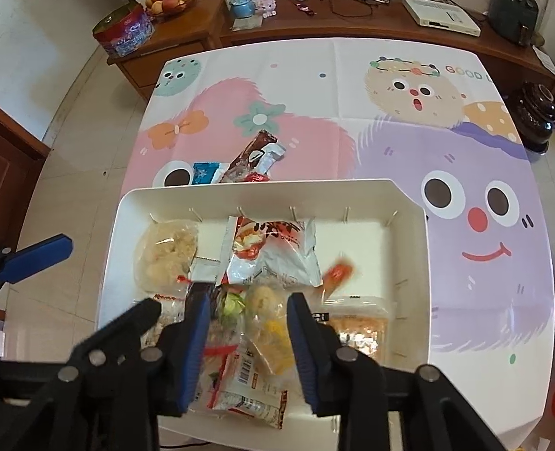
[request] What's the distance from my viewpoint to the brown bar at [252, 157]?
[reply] 34.6 cm
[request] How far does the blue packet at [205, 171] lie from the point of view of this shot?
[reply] 35.0 cm
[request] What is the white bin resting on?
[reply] A table with a colourful cartoon cover
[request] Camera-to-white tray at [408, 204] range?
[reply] 24.6 cm
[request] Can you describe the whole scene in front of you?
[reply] A black gripper reaches over a white bin holding assorted wrapped packets. The bin sits on a table covered with cartoon faces and flowers, and a few more wrapped items lie just behind it. Brown wooden furniture with various objects on it stands beyond the table, and a tiled floor shows on the left.
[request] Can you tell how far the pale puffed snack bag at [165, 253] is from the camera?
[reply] 30.1 cm
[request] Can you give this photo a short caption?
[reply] Gripper over a bin of snack packets
